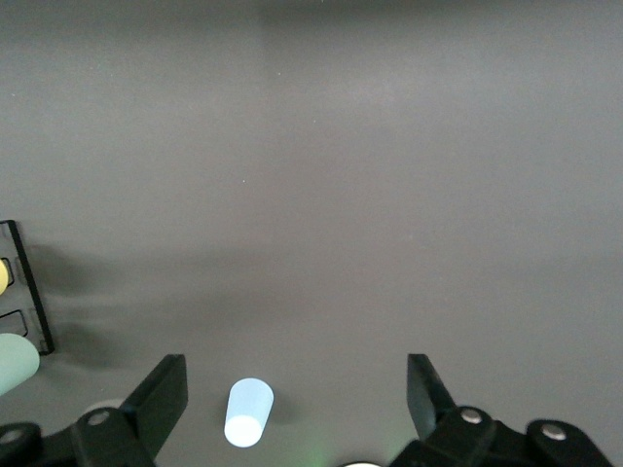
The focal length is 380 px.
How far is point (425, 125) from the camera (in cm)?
54.0
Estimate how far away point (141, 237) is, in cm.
57.8
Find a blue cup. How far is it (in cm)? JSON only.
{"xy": [249, 411], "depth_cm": 57.9}
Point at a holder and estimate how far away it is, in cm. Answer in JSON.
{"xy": [24, 288], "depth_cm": 59.5}
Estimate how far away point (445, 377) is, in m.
0.65
